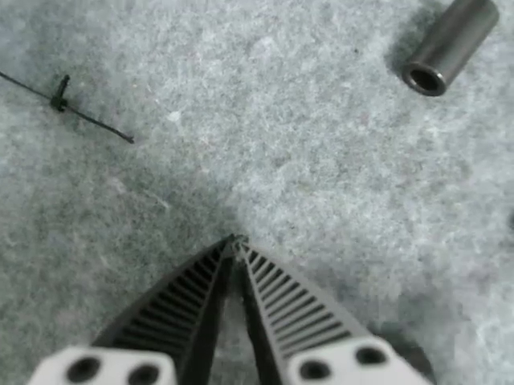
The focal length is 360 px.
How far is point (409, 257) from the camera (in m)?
0.129
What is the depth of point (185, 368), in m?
0.076
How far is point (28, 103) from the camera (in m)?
0.139
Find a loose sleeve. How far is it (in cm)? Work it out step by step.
Location: (450, 45)
Edge pixels: (431, 29), (470, 58)
Span in pixels = sqrt((470 - 431)**2 + (58 - 29)**2) = 49 px
Actual span ~ 1.6 cm
Distance from the camera = focal length * actual span / span in pixels = 360 * 1.6 / 49 = 11.8 cm
